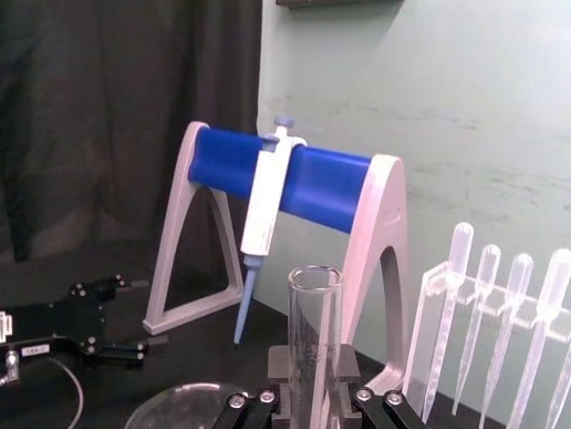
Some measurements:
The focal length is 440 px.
Now find how far the spot at (x=186, y=122) is from the spot at (x=400, y=227). In cm, please. Leave out the unit. Answer: 60.1
Need to know if the spot at (x=400, y=227) is further from the camera than the spot at (x=186, y=122). Return a boolean. Answer: false
Report the depth value at the spot at (x=62, y=389). In cm, please. Leave out the unit. Answer: 46.1
how about the spot at (x=93, y=426), is it farther than 90 centimeters from the camera
Return a boolean. Answer: false
